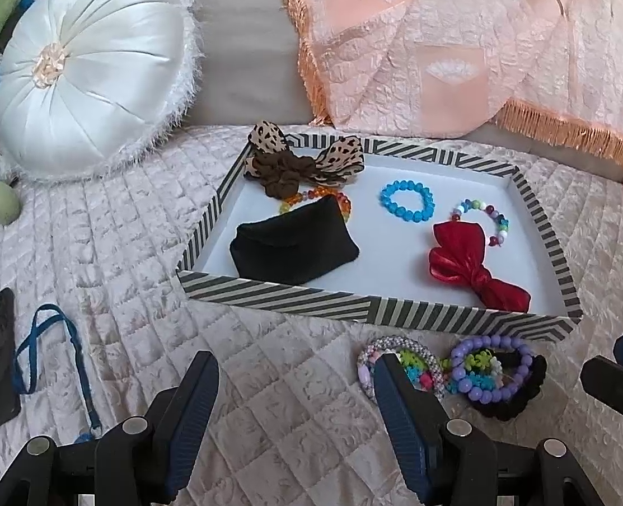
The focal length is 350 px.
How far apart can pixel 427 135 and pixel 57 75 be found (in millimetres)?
550

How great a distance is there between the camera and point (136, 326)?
0.826ft

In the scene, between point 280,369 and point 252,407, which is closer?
point 252,407

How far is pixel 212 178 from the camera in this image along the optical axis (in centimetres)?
40.5

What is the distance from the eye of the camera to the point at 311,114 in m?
0.526

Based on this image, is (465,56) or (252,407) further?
(465,56)

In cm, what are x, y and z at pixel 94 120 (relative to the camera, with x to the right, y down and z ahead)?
(-28.1, -18.2, 36.7)

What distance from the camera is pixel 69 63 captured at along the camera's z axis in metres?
0.342

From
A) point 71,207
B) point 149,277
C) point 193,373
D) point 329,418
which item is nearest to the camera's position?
point 193,373

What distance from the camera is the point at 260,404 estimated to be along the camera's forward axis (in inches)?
8.17

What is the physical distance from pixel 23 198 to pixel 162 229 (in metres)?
0.317

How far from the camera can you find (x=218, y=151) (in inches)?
17.86

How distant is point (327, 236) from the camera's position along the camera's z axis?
10.96 inches

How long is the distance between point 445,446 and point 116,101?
1.578 ft

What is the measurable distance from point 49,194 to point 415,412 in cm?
54.2

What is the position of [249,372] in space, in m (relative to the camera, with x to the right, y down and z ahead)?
(-0.042, 0.082, 0.226)

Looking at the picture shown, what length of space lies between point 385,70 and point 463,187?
210mm

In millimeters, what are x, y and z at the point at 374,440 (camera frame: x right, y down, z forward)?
(41, 115, 190)

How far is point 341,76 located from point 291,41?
9.8cm

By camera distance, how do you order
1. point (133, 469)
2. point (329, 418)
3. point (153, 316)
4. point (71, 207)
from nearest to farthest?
1. point (133, 469)
2. point (329, 418)
3. point (153, 316)
4. point (71, 207)

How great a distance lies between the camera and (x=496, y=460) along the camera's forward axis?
0.060 meters

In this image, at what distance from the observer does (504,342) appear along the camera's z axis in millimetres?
232

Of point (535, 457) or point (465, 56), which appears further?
point (465, 56)
